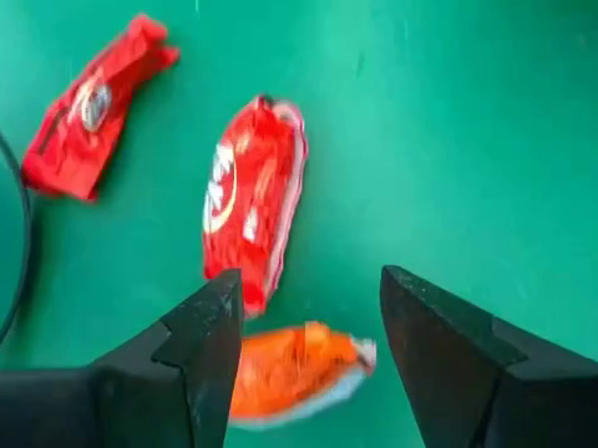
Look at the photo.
Let me know the depth of the orange candy near column 290, row 366.
13.0 centimetres or so.

Please report the distance between the lens and the spot at column 123, row 306.
Looks like 16.1 centimetres.

How far is the spot at column 282, row 264 from me, looking through this camera?
It's roughly 15.0 centimetres from the lens.

